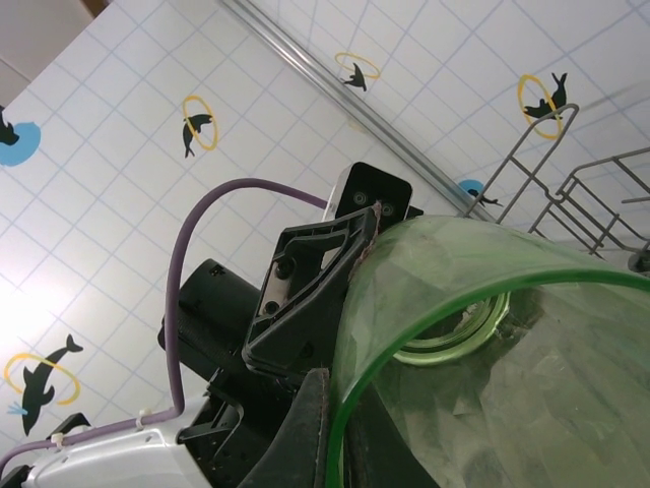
Estimate the camera's range to the spot at (111, 84). [metres] Digits only. Answer: 0.766
Estimate the camera's range to the spot at (29, 234). [metres] Digits only. Answer: 0.740
Estimate the camera's range to the spot at (26, 436). [metres] Digits only. Answer: 0.727
Estimate the camera's range to the spot at (417, 47). [metres] Digits only. Answer: 0.583
